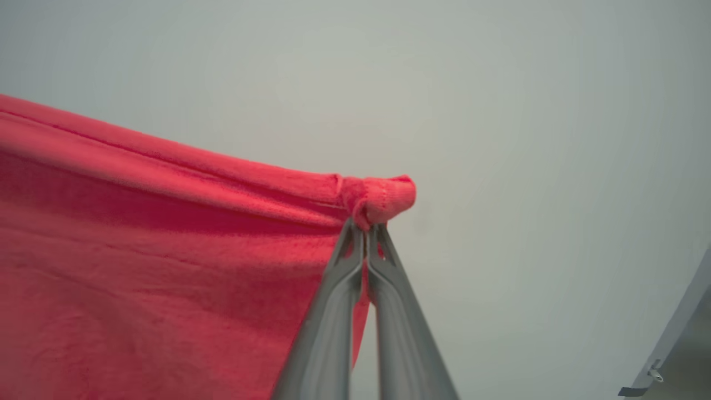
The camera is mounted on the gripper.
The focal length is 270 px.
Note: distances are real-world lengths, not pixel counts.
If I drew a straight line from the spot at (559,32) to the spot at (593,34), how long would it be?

4.9 centimeters

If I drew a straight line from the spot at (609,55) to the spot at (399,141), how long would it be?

31.0 centimeters

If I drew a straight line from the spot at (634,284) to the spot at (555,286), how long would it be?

9.7 centimeters

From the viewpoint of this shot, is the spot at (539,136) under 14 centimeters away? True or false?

false

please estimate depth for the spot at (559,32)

35.0 centimeters

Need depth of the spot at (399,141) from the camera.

35.3 centimeters

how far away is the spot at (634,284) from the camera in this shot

34.2 centimeters

